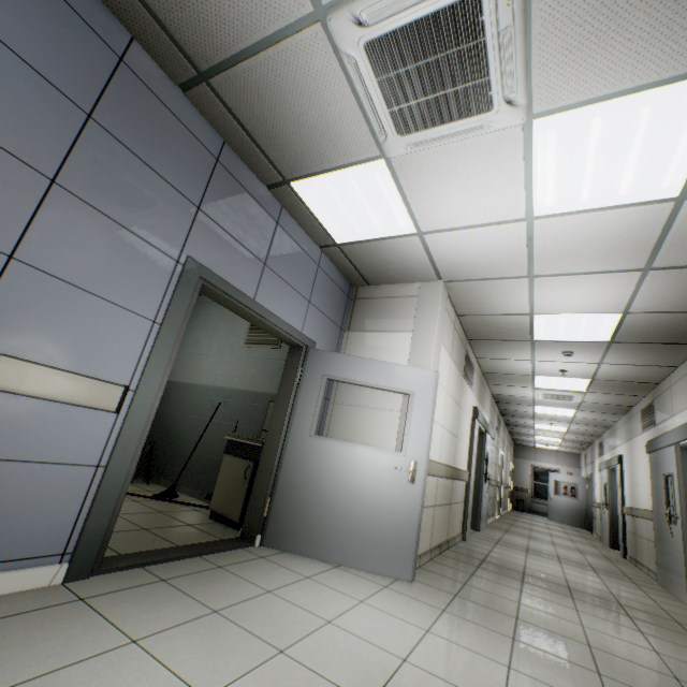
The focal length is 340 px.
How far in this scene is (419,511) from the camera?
3.32 m

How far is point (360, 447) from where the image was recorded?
353cm

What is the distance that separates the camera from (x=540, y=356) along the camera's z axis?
6.09m

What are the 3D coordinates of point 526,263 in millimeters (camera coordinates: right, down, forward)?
(1954, -854, 3668)

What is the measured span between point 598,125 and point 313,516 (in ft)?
12.5

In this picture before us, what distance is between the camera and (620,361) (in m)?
5.57

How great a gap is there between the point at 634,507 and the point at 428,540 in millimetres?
6351

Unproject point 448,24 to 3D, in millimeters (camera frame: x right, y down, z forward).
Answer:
(551, -1681, 1809)

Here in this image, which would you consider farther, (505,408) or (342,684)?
(505,408)

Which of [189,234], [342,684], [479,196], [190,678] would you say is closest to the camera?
[190,678]

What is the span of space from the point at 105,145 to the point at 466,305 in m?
4.24

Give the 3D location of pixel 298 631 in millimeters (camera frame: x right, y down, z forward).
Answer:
(-258, 1667, 1986)

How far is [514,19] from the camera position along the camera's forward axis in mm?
1748

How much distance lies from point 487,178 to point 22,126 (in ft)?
9.81

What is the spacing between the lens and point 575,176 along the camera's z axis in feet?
8.43

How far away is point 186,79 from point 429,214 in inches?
86.7

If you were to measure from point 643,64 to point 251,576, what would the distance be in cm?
408

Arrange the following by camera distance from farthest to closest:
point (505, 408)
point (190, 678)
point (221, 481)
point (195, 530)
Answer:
point (505, 408)
point (221, 481)
point (195, 530)
point (190, 678)

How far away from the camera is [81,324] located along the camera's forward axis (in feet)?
6.69

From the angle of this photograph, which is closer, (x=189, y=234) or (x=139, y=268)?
(x=139, y=268)

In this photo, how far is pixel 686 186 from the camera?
248 centimetres

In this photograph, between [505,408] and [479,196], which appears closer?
[479,196]

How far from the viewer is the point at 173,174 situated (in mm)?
2521
